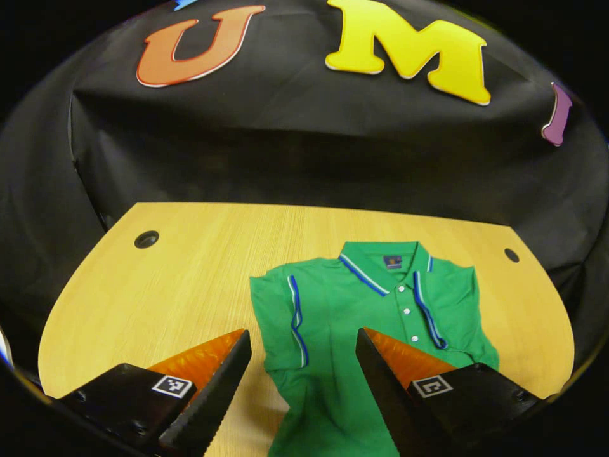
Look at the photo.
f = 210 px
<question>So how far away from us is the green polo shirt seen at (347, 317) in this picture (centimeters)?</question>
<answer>Estimated at 22.4 centimeters.</answer>
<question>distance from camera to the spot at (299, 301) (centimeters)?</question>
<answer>24.2 centimeters, roughly.</answer>
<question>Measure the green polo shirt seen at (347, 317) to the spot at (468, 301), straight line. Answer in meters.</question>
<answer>Close to 0.220 meters.</answer>
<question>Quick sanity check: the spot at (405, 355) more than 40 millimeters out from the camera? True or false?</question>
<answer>true</answer>
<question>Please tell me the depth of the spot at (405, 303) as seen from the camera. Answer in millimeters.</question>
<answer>Looks like 236 millimeters.</answer>
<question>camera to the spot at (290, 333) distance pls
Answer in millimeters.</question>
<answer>Looks like 209 millimeters.</answer>
